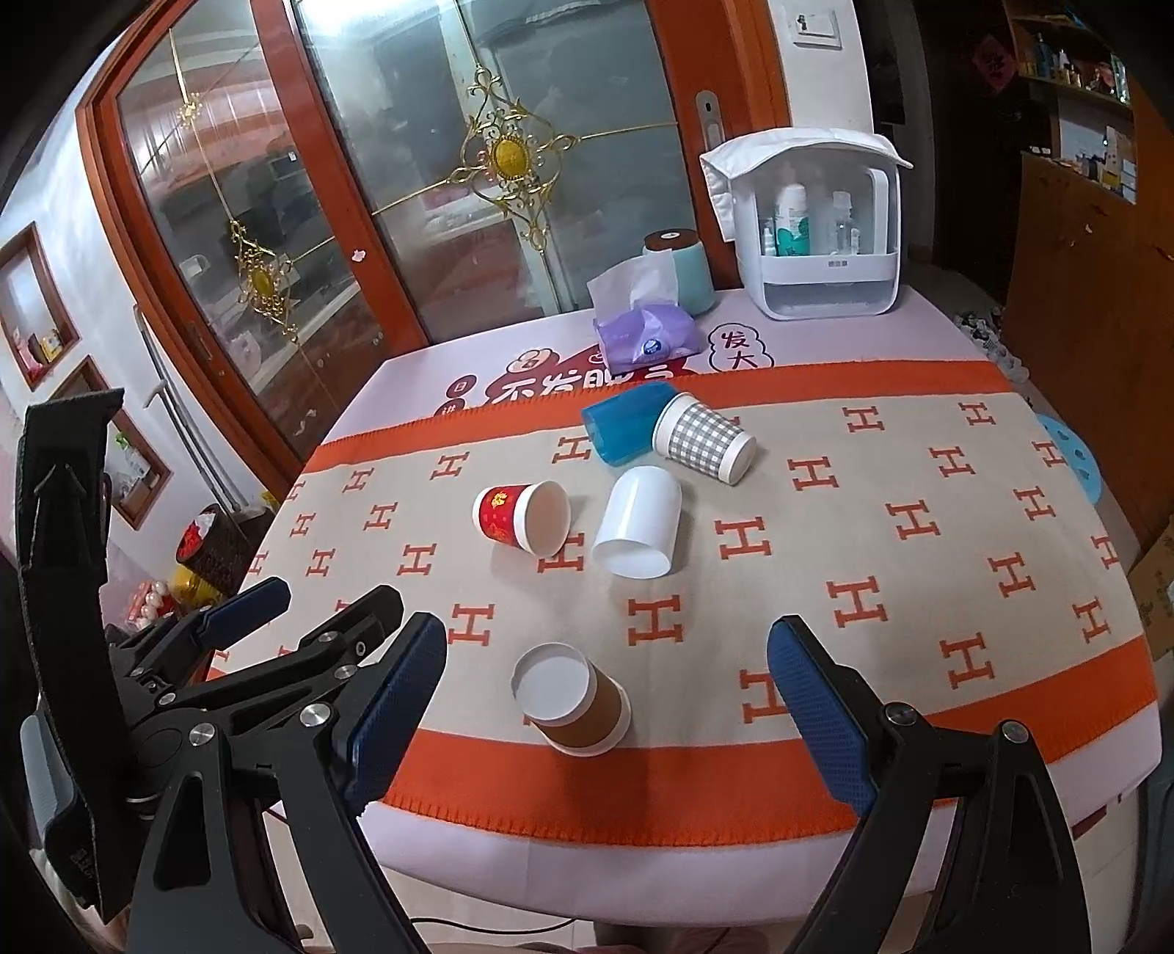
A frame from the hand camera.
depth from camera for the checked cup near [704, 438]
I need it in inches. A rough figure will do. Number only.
17
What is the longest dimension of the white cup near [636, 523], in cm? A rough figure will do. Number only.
11
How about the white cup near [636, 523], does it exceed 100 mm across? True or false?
False
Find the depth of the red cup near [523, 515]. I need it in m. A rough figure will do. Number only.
0.40
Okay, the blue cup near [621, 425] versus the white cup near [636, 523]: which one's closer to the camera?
white cup
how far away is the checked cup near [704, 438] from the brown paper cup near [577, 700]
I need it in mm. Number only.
274
